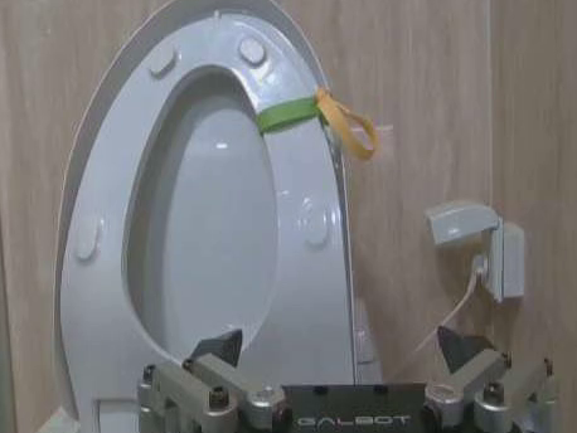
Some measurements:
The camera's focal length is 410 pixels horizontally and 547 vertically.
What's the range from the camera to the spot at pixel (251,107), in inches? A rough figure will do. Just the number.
23
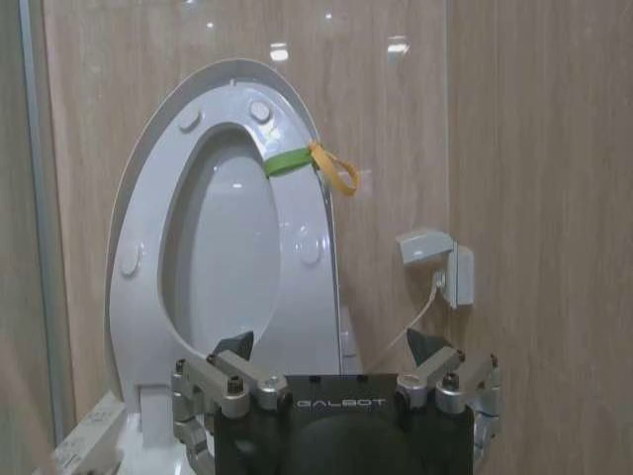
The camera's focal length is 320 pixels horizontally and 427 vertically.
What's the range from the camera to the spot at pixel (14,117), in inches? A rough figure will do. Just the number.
31
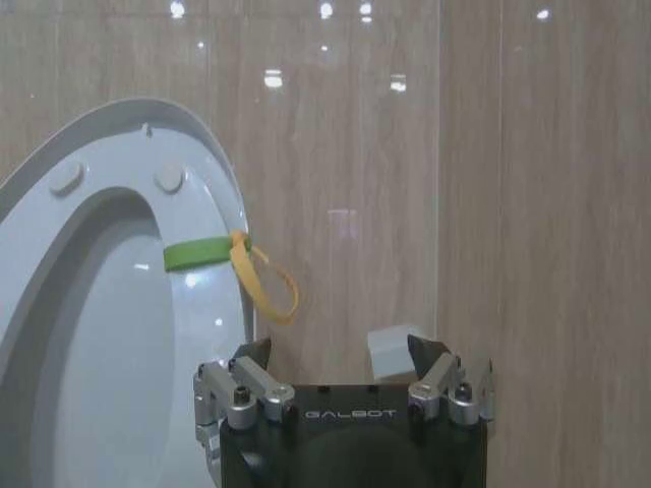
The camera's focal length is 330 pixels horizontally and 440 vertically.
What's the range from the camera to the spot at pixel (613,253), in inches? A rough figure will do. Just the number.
10
